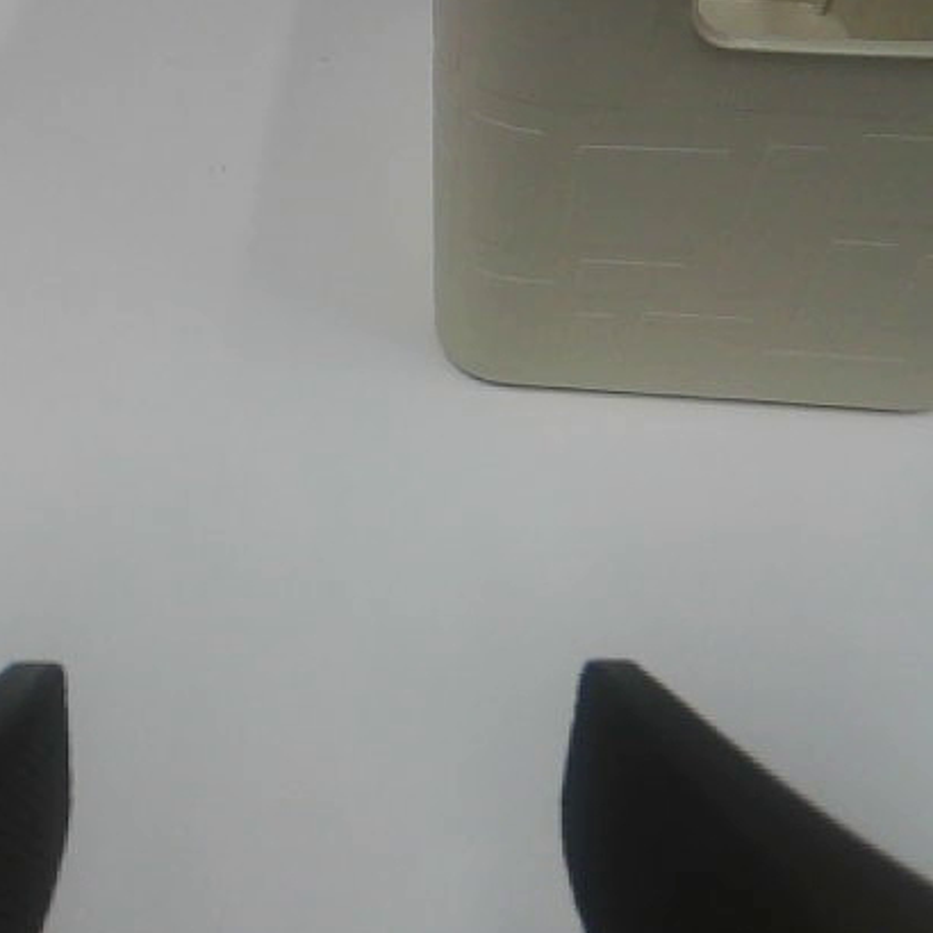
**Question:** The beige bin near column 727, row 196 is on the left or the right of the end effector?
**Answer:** right

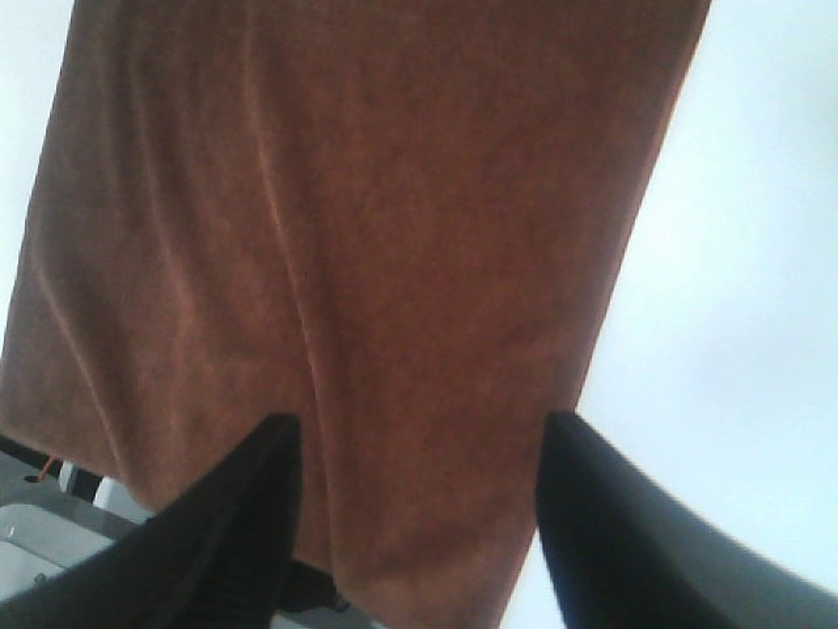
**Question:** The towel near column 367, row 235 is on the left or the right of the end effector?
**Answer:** left

